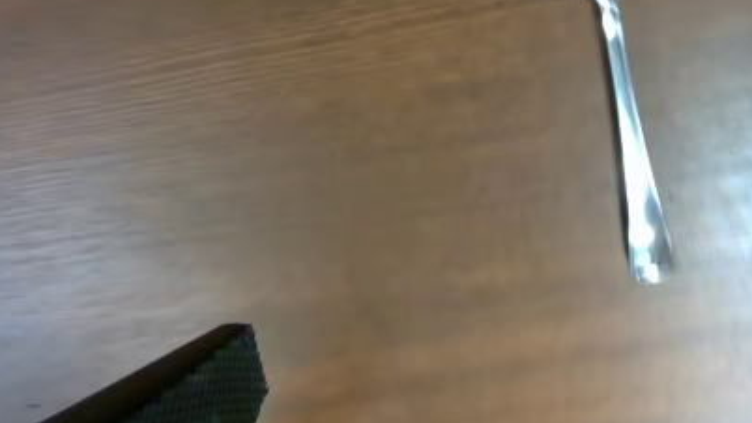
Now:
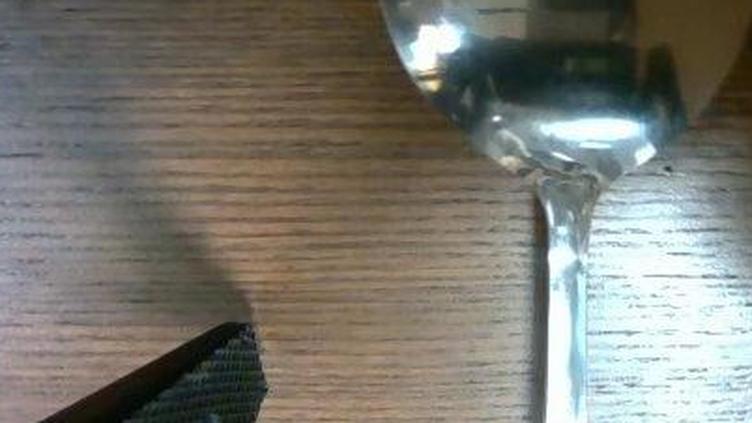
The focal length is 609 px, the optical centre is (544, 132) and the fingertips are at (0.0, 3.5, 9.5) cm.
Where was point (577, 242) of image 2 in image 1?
[615, 14]
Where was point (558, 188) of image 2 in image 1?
out of view
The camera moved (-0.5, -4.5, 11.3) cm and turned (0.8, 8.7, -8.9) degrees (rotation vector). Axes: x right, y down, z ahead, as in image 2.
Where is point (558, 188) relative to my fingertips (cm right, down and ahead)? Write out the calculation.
Same point in image 1: out of view, so can't triangulate
Depth by eye ≈ 7.6 cm
Right of the camera = (x - centre x) · depth / focal length = (558 - 544) · 7.6 / 609 = 0.2 cm
Down from the camera = (y - centre y) · depth / focal length = (188 - 132) · 7.6 / 609 = 0.7 cm
Offset = (right, down, depth) - fingertips = (0.2, 0.7, 7.6) - (0.0, 3.5, 9.5) = (0.2, -2.8, -1.9) cm
Between the fingers? no
